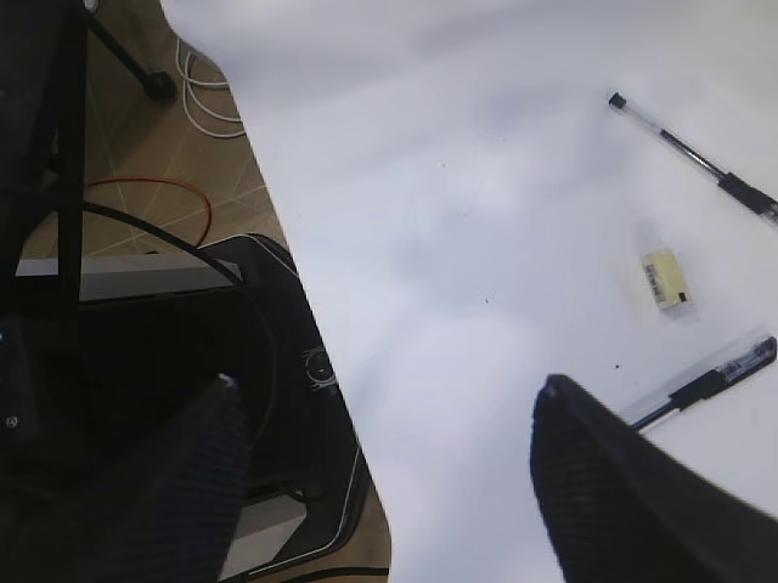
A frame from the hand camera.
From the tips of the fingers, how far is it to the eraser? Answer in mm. 269
